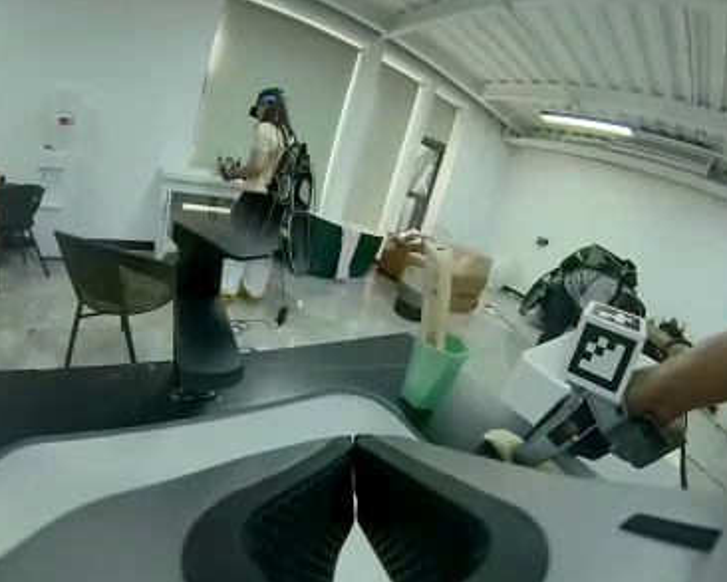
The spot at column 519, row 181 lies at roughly 475.6 centimeters from the camera.
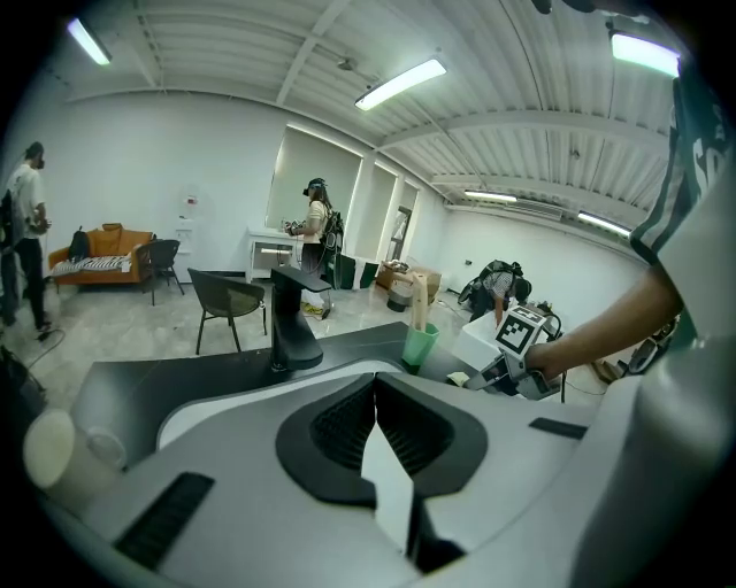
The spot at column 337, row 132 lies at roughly 243.4 centimeters from the camera.
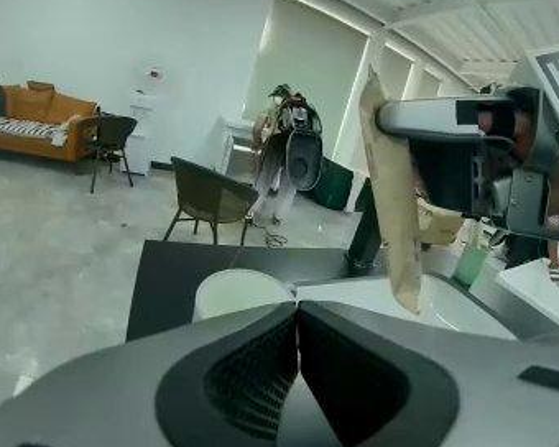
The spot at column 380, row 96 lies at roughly 17.0 centimeters from the camera.
